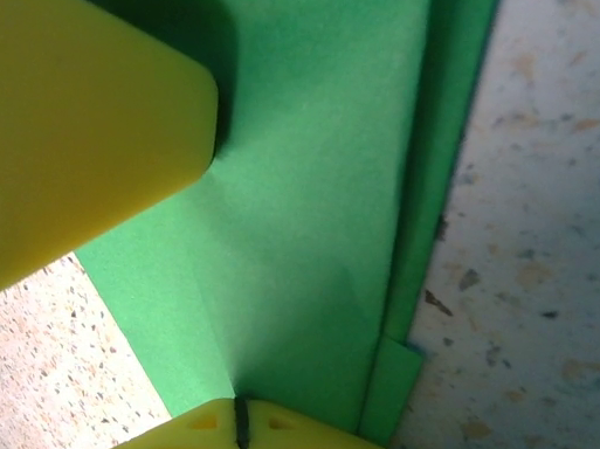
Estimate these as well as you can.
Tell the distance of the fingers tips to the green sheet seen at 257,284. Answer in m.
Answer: Looks like 0.034 m.
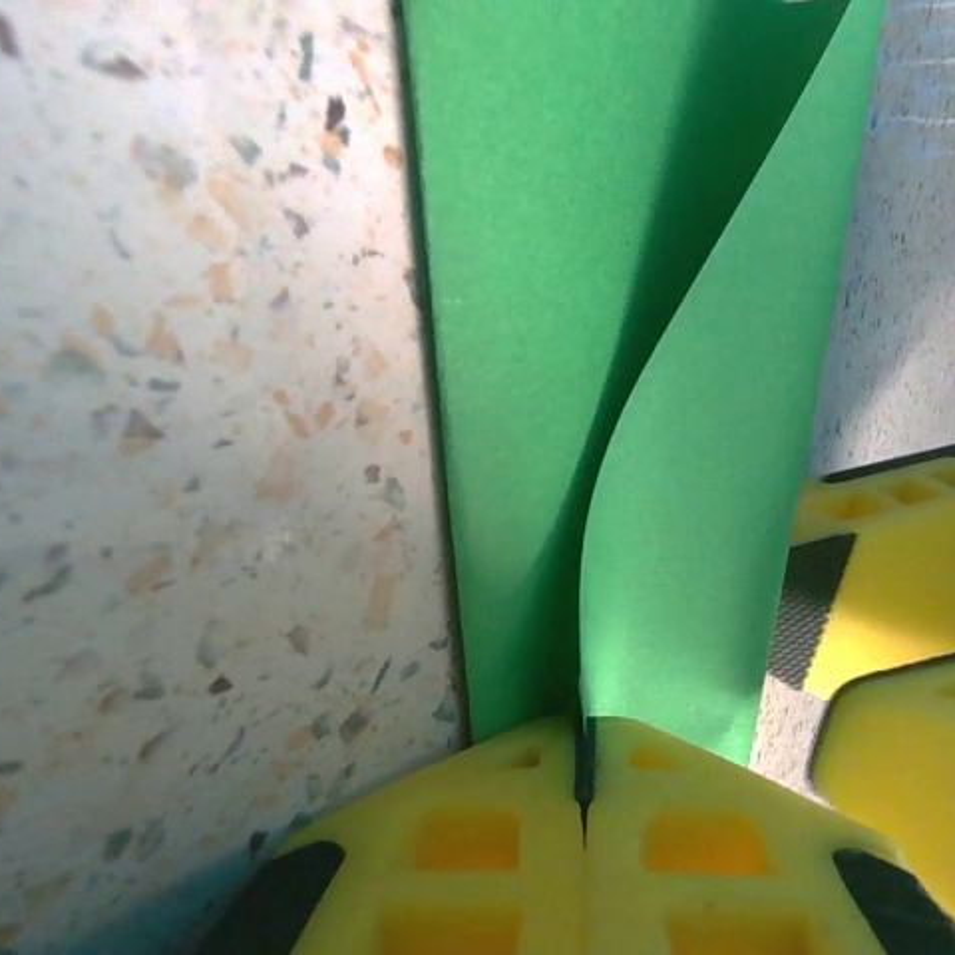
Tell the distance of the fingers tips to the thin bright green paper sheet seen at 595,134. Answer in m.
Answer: Looks like 0.070 m.
